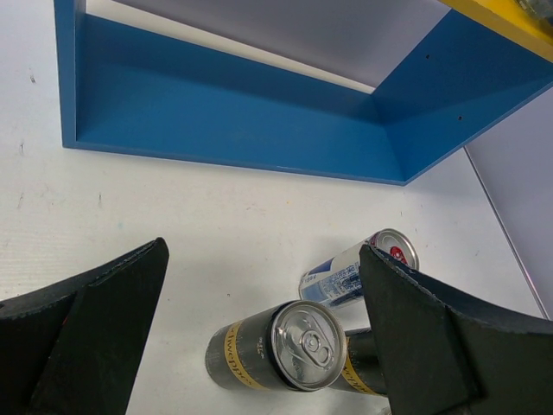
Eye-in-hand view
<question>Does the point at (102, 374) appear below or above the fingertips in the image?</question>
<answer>Below.</answer>
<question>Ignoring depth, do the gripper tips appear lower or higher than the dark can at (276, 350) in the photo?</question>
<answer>Higher.</answer>
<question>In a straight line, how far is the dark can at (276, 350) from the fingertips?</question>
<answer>8.7 centimetres.</answer>
